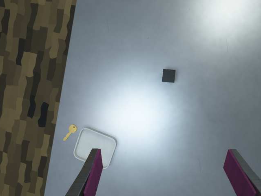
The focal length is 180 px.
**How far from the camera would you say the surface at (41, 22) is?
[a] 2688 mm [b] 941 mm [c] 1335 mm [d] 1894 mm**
c

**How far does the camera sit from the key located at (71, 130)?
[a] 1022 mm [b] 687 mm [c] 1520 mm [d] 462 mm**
d

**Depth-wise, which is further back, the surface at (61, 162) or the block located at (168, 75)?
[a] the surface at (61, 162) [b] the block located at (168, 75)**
a

